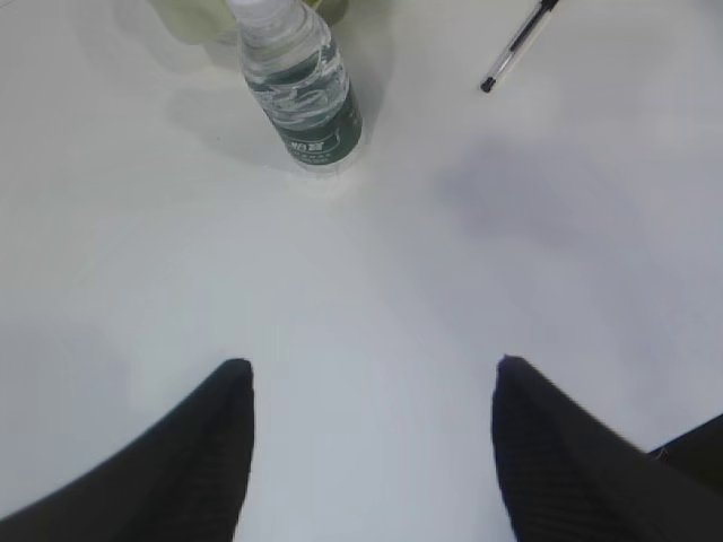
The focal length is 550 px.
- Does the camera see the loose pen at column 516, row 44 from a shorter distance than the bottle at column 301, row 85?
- no
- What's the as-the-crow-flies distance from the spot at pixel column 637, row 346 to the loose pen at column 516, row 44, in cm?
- The distance is about 23.8 centimetres.
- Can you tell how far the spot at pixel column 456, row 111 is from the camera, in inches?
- Roughly 16.7 inches.
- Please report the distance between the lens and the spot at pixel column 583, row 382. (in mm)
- Its depth is about 361 millimetres.
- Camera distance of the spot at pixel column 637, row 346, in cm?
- The spot at pixel column 637, row 346 sits about 36.2 centimetres away.
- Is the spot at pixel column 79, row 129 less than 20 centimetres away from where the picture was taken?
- no
